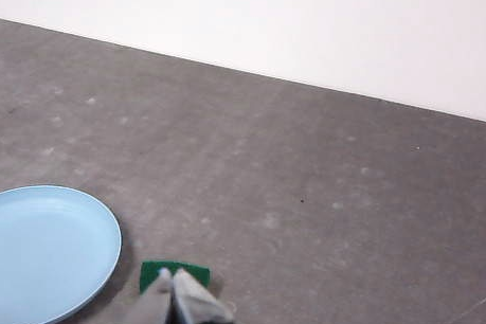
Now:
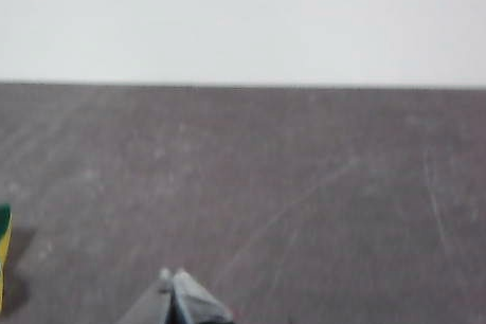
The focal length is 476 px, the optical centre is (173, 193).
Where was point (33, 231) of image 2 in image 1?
[221, 283]
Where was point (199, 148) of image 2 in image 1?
[379, 207]
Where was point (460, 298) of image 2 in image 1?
out of view
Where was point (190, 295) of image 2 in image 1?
on the gripper
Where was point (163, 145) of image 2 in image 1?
[343, 194]
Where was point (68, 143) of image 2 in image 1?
[252, 170]
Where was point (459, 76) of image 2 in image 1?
out of view
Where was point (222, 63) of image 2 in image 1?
[424, 84]
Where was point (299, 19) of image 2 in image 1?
out of view
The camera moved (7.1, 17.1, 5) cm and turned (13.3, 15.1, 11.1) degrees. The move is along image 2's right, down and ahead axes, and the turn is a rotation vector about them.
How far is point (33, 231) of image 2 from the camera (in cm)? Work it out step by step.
Same point in image 1: (221, 283)
Lens distortion: small
With the camera's turn undone = (221, 283) rotated by (-13.3, -15.1, -11.1) degrees = (123, 406)
Shift in y = 406 - 231 = 175 px
Pixels from centre = 406 - 193 = 213 px
Depth = (focal length × move down - pixels from centre × move ahead) / shift = (476 × 17.1 - 213 × 5) / 175 = (8139.6 - 1065) / 175 = 7074.6 / 175 = 40.4 cm
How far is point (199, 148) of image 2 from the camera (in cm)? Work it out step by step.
Same point in image 1: (379, 207)
Lens distortion: small
With the camera's turn undone = (379, 207) rotated by (-13.3, -15.1, -11.1) degrees = (255, 288)
Shift in y = 288 - 148 = 140 px
Pixels from centre = 288 - 193 = 95 px
Depth = (focal length × move down - pixels from centre × move ahead) / shift = (476 × 17.1 - 95 × 5) / 140 = (8139.6 - 475) / 140 = 7664.6 / 140 = 54.7 cm
